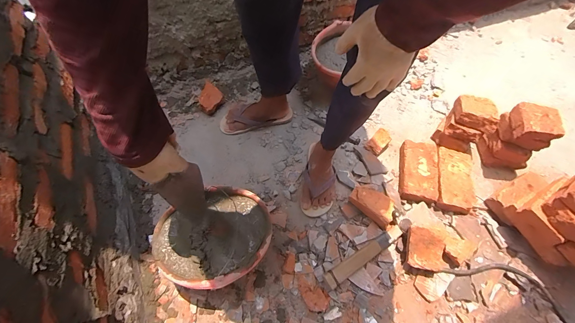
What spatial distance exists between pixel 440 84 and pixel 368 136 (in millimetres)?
420

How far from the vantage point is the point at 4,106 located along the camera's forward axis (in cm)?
45.4

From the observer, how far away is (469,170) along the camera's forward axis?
33.59 inches

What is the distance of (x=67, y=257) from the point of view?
473 mm

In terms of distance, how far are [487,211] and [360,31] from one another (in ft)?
2.477

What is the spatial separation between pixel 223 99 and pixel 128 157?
660mm

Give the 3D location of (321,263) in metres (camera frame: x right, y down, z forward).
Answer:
(0.090, 0.273, 0.729)

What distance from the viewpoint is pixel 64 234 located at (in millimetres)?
488

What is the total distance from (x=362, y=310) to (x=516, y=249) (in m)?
0.496

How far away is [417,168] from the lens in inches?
33.17

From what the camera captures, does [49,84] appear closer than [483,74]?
Yes

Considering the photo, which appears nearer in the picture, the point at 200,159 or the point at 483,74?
the point at 200,159

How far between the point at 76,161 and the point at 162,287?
368 millimetres

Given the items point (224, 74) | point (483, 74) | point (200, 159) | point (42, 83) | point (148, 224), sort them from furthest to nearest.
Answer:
point (483, 74)
point (224, 74)
point (200, 159)
point (148, 224)
point (42, 83)

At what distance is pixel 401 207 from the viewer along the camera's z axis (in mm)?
827

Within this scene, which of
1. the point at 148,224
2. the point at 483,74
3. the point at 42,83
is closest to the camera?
the point at 42,83

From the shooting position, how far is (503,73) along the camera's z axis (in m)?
1.175

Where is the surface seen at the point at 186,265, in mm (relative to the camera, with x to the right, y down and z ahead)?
(-218, 224, 579)

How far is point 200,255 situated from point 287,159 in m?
0.406

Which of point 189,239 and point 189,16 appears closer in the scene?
point 189,239

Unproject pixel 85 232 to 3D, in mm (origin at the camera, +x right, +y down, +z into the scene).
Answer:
(-419, 146, 553)

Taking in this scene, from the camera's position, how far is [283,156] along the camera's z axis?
0.891 meters

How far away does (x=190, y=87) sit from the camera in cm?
98.4
